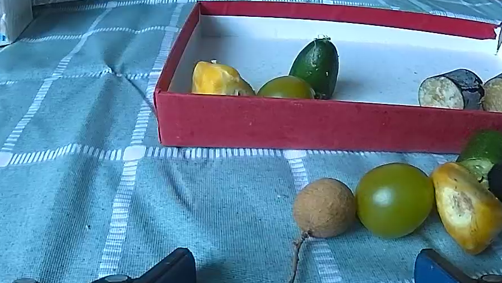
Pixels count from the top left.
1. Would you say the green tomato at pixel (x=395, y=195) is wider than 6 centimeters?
no
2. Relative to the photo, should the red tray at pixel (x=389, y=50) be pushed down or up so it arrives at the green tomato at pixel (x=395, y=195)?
down
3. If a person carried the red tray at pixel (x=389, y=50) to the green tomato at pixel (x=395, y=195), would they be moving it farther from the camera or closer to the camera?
closer
